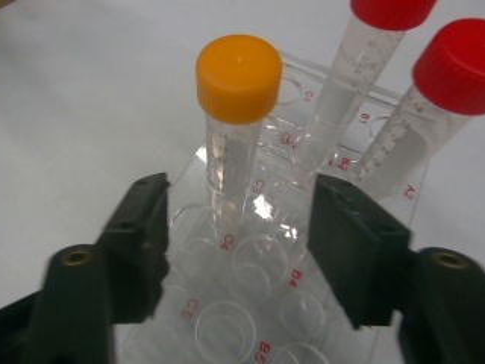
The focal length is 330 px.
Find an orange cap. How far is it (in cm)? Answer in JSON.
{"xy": [240, 61], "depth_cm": 7.7}
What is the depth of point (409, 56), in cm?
24.7
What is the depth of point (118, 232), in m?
0.07
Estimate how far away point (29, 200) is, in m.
0.19
